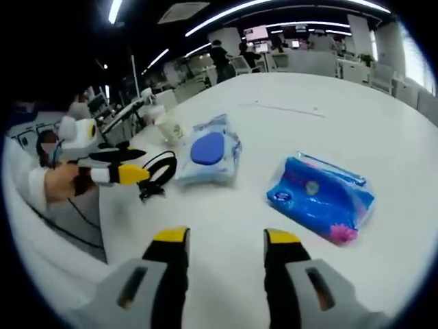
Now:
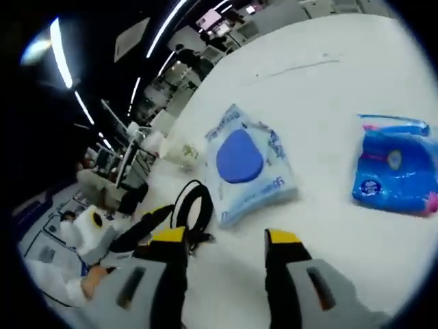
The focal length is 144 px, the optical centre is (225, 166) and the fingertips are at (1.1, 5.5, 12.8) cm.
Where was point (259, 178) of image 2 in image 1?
[213, 165]
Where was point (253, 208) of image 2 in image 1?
[200, 183]
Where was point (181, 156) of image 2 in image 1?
[171, 131]
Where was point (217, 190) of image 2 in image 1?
[182, 164]
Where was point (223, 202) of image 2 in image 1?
[182, 172]
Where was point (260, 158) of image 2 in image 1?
[221, 154]
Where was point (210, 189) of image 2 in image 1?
[178, 162]
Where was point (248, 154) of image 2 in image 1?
[215, 149]
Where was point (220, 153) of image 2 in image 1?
[197, 141]
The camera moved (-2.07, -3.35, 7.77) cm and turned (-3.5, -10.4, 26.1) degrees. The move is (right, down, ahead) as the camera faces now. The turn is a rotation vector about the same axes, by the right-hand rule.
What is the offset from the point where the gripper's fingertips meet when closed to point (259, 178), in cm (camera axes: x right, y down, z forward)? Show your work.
In image 1: (213, 165)
Lens distortion: small
Corrected for the turn = (213, 165) rotated by (3.5, 10.4, -26.1) degrees = (237, 156)
Parallax in x = 237 − 259 = -22 px
Pixels from centre = 237 − 225 = 12 px
Depth = (focal length × move right − pixels from centre × move ahead) ÷ parallax = (144 × (-2.07) − 12 × 7.77) ÷ (-22) = (-298.08 − 93.24) ÷ (-22) = -391.32 ÷ (-22) = 17.8 cm
Right of the camera = (x − centre x) × depth ÷ focal length = (259 − 225) × 17.8 ÷ 144 = 4.2 cm
Down from the camera = (y − centre y) × depth ÷ focal length = (178 − 166) × 17.8 ÷ 144 = 1.5 cm
From the fingertips = (right, down, depth) − fingertips = (4.2, 1.5, 17.8) − (1.1, 5.5, 12.8) = (3.1, -4.0, 5.0) cm
Between the fingers? no
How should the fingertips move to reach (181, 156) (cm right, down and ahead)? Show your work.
In image 1: (171, 131)
Lens distortion: small
Corrected for the turn = (171, 131) rotated by (3.5, 10.4, -26.1) degrees = (187, 145)
Parallax in y = 145 − 156 = -11 px
Pixels from centre = 145 − 166 = -21 px
Depth = (focal length × move down − pixels from centre × move ahead) ÷ parallax = (144 × (-3.35) − (-21) × 7.77) ÷ (-11) = (-482.4 − (-163.17)) ÷ (-11) = -319.23 ÷ (-11) = 29.0 cm
Right of the camera ≈ -9.2 cm
Down from the camera ≈ -2.1 cm
From the fingertips = (right, down, depth) − fingertips = (-9.2, -2.1, 29.0) − (1.1, 5.5, 12.8) = (-10.3, -7.6, 16.2) cm
Between the fingers? no
